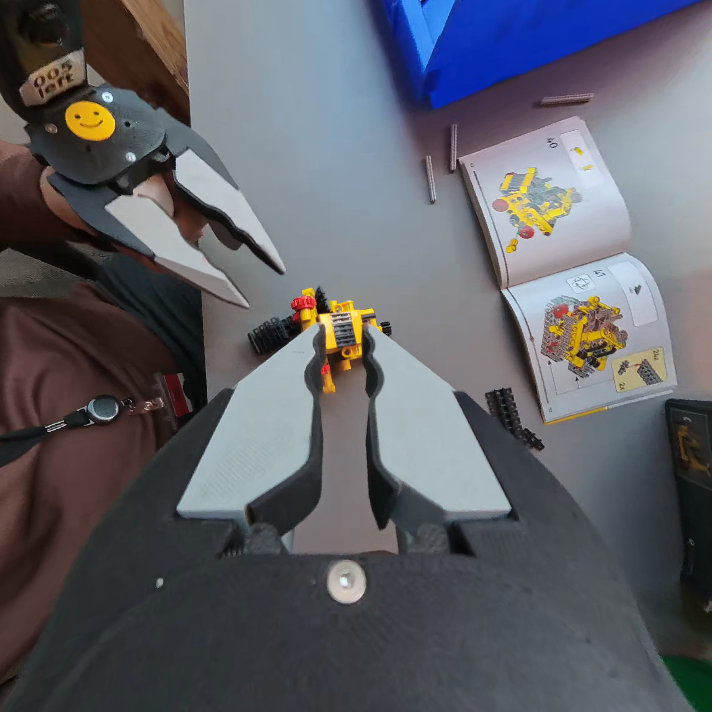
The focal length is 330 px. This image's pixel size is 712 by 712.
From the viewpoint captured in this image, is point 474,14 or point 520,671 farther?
point 474,14

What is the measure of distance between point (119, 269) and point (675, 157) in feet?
2.117

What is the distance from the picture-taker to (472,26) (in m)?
0.214

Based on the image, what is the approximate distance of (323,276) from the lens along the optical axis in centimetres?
29.8

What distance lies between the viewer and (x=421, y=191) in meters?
0.291

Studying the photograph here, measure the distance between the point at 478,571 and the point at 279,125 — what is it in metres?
0.368

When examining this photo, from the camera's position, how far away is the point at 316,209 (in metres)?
0.300

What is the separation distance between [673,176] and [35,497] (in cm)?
60.6

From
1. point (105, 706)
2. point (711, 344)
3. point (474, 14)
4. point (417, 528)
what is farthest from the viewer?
point (711, 344)

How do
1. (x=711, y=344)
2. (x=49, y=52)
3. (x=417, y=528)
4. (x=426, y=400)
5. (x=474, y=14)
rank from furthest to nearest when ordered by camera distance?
(x=711, y=344), (x=474, y=14), (x=49, y=52), (x=426, y=400), (x=417, y=528)

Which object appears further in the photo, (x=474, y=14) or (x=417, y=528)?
(x=474, y=14)

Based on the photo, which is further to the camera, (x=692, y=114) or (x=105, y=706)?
(x=692, y=114)

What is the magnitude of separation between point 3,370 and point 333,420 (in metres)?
0.317

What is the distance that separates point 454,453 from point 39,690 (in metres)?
0.077

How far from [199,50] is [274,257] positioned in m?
0.256

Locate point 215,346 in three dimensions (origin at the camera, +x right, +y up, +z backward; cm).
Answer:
(-13.5, 1.0, -30.5)

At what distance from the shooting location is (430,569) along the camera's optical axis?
5.2cm

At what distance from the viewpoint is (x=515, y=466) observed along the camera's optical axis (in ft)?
0.244

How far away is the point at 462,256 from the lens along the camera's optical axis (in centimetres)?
28.7

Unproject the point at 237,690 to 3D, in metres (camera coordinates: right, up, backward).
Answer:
(-0.015, -0.041, -0.039)

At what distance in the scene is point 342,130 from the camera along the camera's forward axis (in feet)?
0.980

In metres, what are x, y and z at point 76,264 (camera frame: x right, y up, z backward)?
(-0.470, 0.154, -0.528)

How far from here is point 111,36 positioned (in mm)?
758
